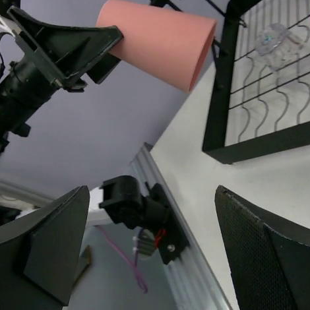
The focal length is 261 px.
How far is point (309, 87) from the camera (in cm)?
39.3
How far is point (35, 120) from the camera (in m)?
0.684
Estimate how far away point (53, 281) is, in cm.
9.7
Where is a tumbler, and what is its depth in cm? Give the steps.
Position in the image: (158, 41)
Opposite edges: (139, 68), (164, 7)
Size in the image = √((164 − 139)² + (68 − 7)²) = 66 px
Actual size ≈ 7.2 cm
Depth = focal length × actual size ÷ size in the image = 261 × 7.2 ÷ 66 = 28.5 cm
